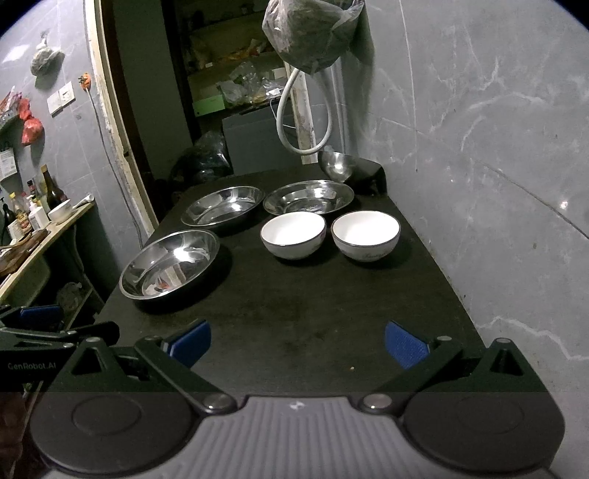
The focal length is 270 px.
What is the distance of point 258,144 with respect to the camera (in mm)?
1249

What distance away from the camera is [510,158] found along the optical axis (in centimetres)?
14.8

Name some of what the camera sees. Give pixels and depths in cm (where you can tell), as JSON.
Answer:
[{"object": "small steel bowl", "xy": [337, 165], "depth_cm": 48.4}, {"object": "cup", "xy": [59, 212]}, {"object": "grey wall", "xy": [496, 165], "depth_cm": 16.8}]

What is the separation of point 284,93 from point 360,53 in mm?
323

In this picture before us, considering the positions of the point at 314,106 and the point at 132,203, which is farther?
the point at 132,203

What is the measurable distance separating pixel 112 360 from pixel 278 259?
0.309m

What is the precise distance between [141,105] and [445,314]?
2049mm

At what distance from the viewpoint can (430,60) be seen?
21.2 cm

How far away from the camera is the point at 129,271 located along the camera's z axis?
0.364m

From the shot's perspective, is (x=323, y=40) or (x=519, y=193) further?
(x=323, y=40)

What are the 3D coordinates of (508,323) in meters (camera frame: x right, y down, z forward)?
(0.178, 0.058, 0.176)

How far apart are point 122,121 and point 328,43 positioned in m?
0.895

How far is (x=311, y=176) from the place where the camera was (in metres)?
0.619

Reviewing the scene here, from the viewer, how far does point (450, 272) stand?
0.286 metres

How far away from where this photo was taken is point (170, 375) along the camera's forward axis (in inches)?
2.50

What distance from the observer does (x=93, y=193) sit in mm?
931

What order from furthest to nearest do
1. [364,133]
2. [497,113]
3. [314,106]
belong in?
[314,106], [364,133], [497,113]

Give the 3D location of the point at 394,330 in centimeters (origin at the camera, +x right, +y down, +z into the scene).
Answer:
(4.4, 3.5, 11.8)
